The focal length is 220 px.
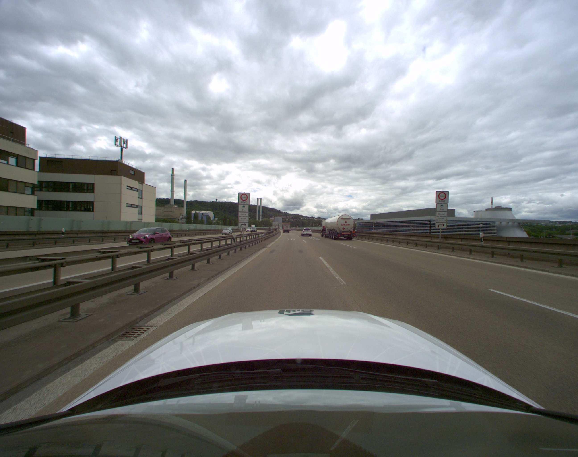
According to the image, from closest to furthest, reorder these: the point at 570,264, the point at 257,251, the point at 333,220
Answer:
the point at 570,264 < the point at 257,251 < the point at 333,220

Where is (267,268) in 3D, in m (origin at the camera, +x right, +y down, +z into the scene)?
(-0.99, 1.59, 8.52)

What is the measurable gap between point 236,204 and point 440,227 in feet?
48.3

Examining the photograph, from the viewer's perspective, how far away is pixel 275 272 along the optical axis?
7.77 m

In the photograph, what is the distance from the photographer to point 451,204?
1499cm

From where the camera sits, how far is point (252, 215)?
16.2 m

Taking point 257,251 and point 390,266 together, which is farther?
point 257,251

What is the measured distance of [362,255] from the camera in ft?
40.9

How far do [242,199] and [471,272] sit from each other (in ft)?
44.8

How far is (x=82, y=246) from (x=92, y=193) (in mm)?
42143

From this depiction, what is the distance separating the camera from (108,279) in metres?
3.64

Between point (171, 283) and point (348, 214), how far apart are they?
24.3m

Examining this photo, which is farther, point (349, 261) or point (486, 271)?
point (349, 261)

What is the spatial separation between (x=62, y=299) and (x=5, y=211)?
51.7 metres

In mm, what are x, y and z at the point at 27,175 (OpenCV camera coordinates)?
(-44835, -8707, 36529)

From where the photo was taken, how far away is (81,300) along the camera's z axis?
3.19 metres

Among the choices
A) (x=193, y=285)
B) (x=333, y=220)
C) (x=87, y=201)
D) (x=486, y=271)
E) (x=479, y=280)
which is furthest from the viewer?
(x=87, y=201)

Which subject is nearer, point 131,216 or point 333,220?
point 333,220

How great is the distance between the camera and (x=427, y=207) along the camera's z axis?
1557 centimetres

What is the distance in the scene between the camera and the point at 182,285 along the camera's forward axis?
5.57 m

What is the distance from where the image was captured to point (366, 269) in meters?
8.03

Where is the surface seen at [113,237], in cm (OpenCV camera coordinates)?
(-1757, 99, 2119)

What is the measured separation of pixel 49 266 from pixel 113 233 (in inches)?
898
